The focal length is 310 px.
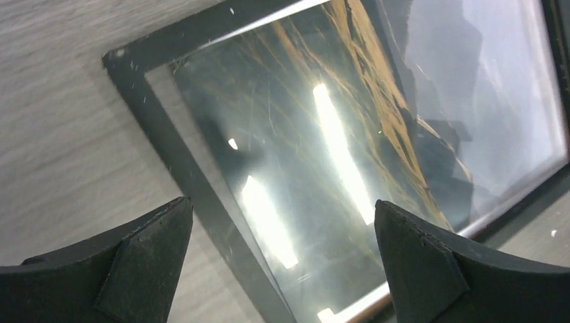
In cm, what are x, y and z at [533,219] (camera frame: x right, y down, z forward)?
(31.0, 7.2, 37.8)

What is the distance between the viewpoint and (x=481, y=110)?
0.332 metres

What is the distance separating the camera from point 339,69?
27.4cm

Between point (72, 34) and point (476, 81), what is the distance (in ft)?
1.193

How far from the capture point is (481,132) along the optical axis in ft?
1.104

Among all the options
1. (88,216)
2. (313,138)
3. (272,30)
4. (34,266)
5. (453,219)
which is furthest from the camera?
(453,219)

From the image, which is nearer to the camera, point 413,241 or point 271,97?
point 413,241

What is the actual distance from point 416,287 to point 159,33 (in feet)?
0.743

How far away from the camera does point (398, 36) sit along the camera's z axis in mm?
287

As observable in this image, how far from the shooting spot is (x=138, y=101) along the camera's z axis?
0.226 meters

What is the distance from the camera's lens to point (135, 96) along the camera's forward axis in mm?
225

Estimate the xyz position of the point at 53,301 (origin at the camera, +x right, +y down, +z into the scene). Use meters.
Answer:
(-0.046, 0.028, 0.061)

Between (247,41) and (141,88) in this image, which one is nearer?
(141,88)

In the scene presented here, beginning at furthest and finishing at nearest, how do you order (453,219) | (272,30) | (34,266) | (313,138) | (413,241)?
(453,219)
(313,138)
(272,30)
(413,241)
(34,266)

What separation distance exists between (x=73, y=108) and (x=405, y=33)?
28.3 centimetres

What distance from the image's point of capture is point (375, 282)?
32.0 centimetres

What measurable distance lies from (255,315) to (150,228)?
0.214 metres

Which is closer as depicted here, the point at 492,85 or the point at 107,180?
the point at 107,180

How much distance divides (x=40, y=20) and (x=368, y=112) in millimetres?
258

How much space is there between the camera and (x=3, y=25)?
0.646ft

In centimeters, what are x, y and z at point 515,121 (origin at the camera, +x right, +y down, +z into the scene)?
(26.6, -4.6, 35.2)

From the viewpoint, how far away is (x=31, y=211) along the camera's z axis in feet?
0.703

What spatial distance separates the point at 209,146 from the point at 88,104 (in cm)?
8.8
